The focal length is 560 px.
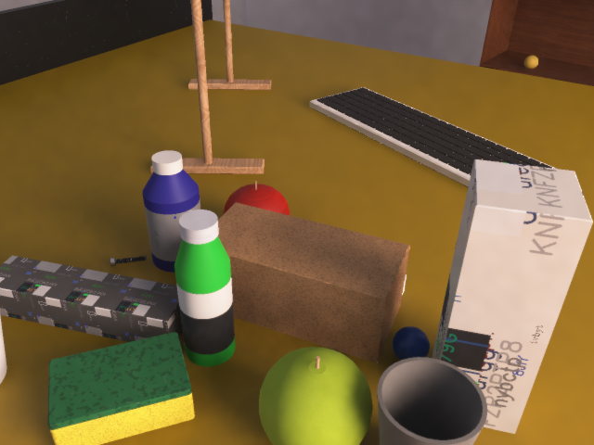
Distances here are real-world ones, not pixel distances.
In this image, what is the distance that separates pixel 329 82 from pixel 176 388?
82.7 centimetres

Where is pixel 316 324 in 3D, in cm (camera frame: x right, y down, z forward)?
(1.8, 9.2, 50.3)

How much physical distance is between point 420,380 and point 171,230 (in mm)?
297

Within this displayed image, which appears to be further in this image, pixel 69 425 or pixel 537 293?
pixel 69 425

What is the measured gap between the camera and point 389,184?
0.777 metres

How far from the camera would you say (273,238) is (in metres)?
0.526

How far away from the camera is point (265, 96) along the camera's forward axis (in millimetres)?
1054

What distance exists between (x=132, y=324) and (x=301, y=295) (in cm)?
15.5

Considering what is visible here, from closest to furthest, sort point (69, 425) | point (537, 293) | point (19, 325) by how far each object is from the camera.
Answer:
point (537, 293) → point (69, 425) → point (19, 325)

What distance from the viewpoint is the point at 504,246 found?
0.354m

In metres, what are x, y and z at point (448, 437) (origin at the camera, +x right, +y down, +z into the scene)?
(0.110, 0.155, 0.405)

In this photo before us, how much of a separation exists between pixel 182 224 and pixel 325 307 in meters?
0.148

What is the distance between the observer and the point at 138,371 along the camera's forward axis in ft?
1.439

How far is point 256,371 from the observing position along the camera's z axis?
1.602 feet

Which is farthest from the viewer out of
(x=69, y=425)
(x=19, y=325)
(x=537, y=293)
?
(x=19, y=325)

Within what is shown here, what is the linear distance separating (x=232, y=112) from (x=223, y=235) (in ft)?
1.650

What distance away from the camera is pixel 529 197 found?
13.87 inches

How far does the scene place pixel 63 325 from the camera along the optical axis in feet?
1.720

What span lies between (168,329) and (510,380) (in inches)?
11.15

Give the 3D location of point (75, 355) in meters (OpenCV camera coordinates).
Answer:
(-0.181, 0.109, 0.451)

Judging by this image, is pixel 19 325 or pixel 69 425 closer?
pixel 69 425

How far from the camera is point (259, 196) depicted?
60.7 centimetres
